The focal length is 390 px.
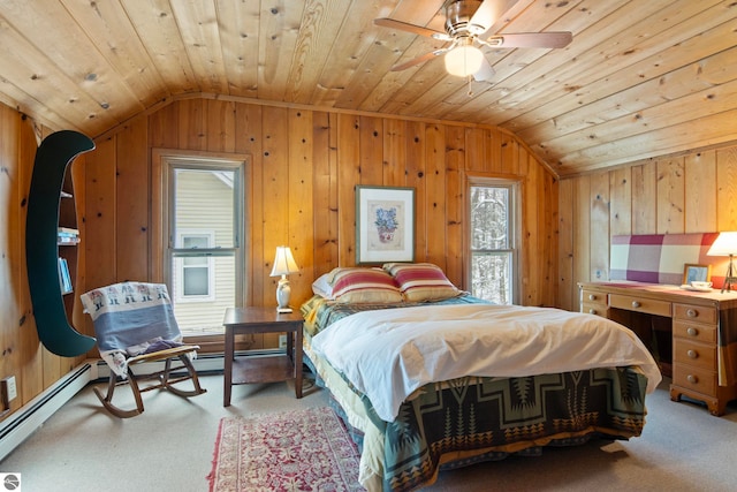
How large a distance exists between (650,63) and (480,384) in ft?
8.30

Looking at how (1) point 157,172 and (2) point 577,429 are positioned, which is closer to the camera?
(2) point 577,429

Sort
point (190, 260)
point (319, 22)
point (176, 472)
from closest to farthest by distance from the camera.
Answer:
point (176, 472)
point (319, 22)
point (190, 260)

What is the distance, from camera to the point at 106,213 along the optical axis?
3.25 metres

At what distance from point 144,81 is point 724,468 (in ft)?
14.1

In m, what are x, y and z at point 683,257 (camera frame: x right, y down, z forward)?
(2.72, 0.10, 3.35)

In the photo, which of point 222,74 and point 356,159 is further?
point 356,159

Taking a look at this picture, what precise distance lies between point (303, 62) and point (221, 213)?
5.05ft

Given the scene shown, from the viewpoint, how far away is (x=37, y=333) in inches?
99.0

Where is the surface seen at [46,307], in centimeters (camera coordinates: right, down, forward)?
(-201, 38, 242)

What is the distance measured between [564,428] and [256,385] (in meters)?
2.26

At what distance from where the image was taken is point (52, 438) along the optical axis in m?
2.28

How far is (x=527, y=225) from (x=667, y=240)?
4.26 feet

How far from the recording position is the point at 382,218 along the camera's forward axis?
393 cm

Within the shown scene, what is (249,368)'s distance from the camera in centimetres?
308

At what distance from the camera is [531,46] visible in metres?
2.05

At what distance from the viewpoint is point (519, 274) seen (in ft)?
14.5

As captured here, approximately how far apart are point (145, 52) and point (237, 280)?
75.4 inches

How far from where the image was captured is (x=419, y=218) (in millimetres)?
4062

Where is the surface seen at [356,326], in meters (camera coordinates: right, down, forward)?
(-0.07, 0.46, 2.21)

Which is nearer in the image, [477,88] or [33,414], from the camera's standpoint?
[33,414]

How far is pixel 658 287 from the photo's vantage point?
3213mm

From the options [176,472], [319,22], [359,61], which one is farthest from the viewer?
[359,61]
